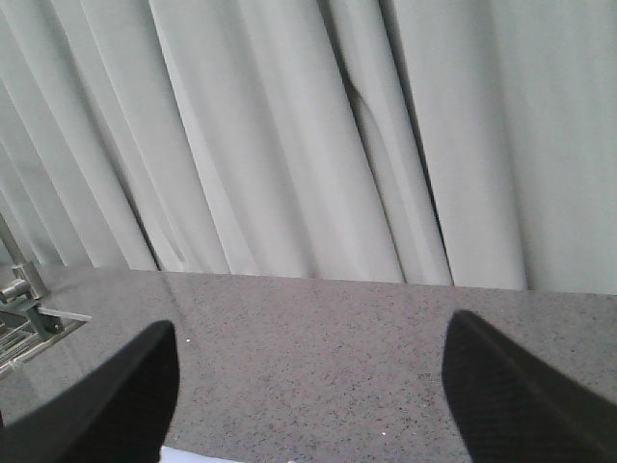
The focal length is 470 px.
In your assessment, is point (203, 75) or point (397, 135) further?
point (203, 75)

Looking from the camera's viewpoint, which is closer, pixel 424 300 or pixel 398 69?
pixel 398 69

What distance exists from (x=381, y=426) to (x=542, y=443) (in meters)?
0.432

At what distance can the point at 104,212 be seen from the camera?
1.063 metres

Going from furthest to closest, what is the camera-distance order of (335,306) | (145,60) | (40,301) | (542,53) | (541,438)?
(40,301)
(145,60)
(335,306)
(542,53)
(541,438)

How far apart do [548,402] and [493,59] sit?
0.544 meters

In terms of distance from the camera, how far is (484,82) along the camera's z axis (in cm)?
54.7

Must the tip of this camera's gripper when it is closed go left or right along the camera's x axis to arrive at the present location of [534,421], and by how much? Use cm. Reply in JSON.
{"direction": "right", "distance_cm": 3.4}

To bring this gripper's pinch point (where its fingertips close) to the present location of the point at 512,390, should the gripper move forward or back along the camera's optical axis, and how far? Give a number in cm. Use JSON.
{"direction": "back", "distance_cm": 3.5}

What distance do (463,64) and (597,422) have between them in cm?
53.4

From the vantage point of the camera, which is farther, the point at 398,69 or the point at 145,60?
the point at 145,60

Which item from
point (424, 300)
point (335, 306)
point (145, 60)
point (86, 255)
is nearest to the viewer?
point (424, 300)

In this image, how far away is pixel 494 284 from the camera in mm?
634

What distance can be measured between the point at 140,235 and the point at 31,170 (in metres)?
0.356

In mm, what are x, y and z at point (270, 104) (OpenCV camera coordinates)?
(-65, -183, 740)

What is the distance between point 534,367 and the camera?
0.085 m

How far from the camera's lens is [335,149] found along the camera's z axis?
676 mm

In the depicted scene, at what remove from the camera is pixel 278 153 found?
771 mm

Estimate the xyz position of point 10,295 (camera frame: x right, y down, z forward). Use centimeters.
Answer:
(-67.3, 16.5, 106.1)

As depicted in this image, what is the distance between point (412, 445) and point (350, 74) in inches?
17.84

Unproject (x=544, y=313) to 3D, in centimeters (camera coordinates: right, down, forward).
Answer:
(27.2, 10.8, 55.7)

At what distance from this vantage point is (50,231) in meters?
1.254

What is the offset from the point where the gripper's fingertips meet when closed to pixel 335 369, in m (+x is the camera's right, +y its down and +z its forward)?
(0.027, 0.146, 0.450)

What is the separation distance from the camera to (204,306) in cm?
82.8

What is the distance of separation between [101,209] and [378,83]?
29.14 inches

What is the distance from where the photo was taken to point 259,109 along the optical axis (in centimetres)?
74.4

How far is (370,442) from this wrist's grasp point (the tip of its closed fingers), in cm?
38.5
